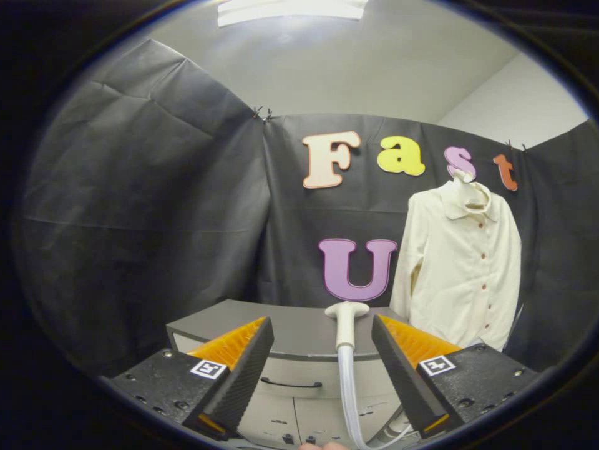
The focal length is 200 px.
the spot at (284, 215)/the spot at (419, 95) farther from lens = the spot at (419, 95)
shallower of the spot at (482, 217) and the spot at (304, 89) = the spot at (482, 217)
farthest of the spot at (457, 110) and the spot at (297, 377) = the spot at (457, 110)
estimated depth of the spot at (206, 292) = 56 centimetres
